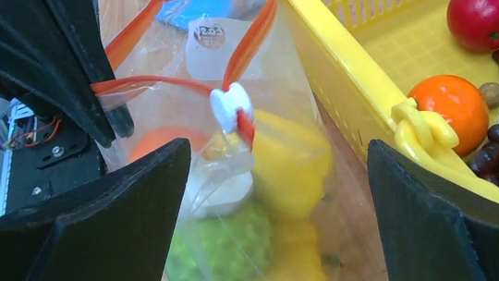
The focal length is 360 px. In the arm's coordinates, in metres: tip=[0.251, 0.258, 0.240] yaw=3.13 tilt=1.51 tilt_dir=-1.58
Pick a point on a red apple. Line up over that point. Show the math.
Red apple: pixel (487, 8)
Where the gripper would land: (320, 269)
Gap right in the picture ≈ 0.197 m
Gap up in the picture ≈ 0.234 m
Picture right, in the arm's axes = (cos(yaw), sin(yaw)) = (cos(3.13), sin(3.13)) = (-1.000, 0.012)
Picture up, in the arm's axes = (-sin(yaw), cos(yaw)) = (-0.012, -1.000)
Move = gap right × picture right + gap up × picture up = 0.197 × (-1.000, 0.012) + 0.234 × (-0.012, -1.000) = (-0.200, -0.232) m
New position = tip + move = (0.251, 0.258) + (-0.200, -0.232) = (0.051, 0.026) m
Distance to move = √((-0.200)² + (-0.232)²) = 0.306 m
Already lined up (within 0.02 m)? 0.306 ≥ 0.02, so no
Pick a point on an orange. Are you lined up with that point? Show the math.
Orange: pixel (448, 94)
Where the gripper would land: (320, 269)
Gap right in the picture ≈ 0.133 m
Gap up in the picture ≈ 0.134 m
Picture right, in the arm's axes = (cos(yaw), sin(yaw)) = (cos(3.13), sin(3.13)) = (-1.000, 0.012)
Picture up, in the arm's axes = (-sin(yaw), cos(yaw)) = (-0.012, -1.000)
Move = gap right × picture right + gap up × picture up = 0.133 × (-1.000, 0.012) + 0.134 × (-0.012, -1.000) = (-0.135, -0.132) m
New position = tip + move = (0.251, 0.258) + (-0.135, -0.132) = (0.116, 0.126) m
Distance to move = √((-0.135)² + (-0.132)²) = 0.189 m
Lined up (within 0.02 m)? 0.189 ≥ 0.02, so no
